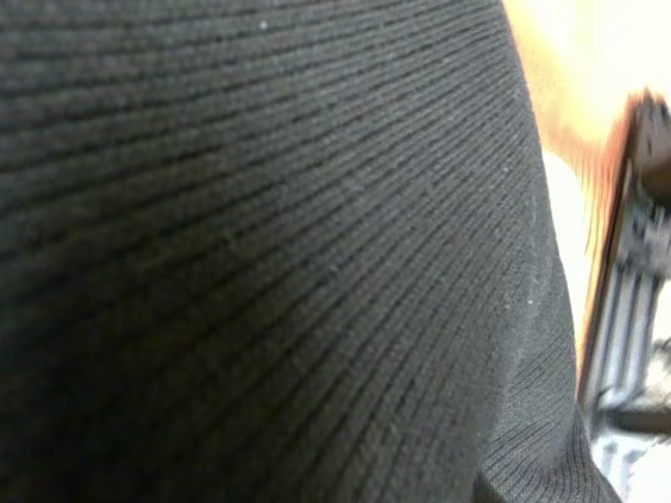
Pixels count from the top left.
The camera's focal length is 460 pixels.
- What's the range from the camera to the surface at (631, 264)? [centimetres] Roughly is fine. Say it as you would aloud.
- Forty-four centimetres.
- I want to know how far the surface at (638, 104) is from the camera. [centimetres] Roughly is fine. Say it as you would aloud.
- Fifty-three centimetres.
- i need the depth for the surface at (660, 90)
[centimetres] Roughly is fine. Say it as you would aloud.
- Fifty-six centimetres.
